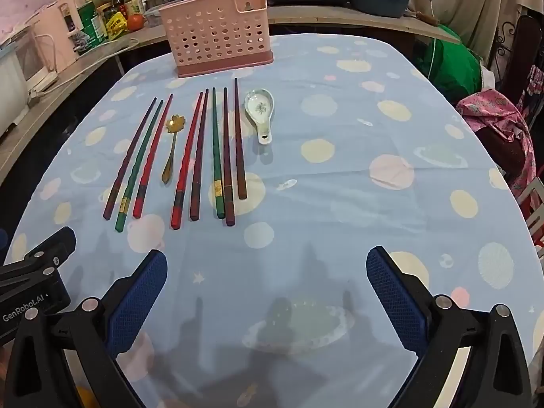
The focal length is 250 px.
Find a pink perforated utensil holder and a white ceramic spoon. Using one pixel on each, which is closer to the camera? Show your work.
Pink perforated utensil holder: pixel (218, 35), depth ≈ 35.9 cm
White ceramic spoon: pixel (261, 111), depth ≈ 29.8 cm
Depths: 29.8 < 35.9
Closer: white ceramic spoon
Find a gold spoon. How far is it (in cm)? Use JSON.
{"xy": [171, 146], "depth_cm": 28.2}
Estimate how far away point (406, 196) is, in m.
0.20
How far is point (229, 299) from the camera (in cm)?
16.3
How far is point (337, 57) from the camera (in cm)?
40.9
